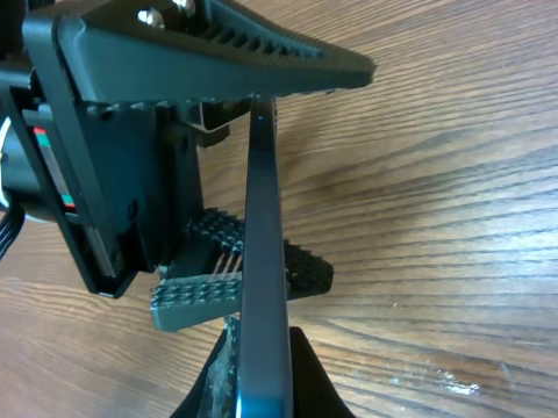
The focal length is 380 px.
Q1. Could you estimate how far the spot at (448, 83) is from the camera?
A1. Roughly 24.0 centimetres.

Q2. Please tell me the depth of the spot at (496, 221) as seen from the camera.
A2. Roughly 20.6 centimetres.

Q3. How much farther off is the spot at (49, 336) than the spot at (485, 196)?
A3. Roughly 23.2 centimetres.

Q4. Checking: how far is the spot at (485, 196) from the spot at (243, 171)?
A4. Roughly 18.6 centimetres.

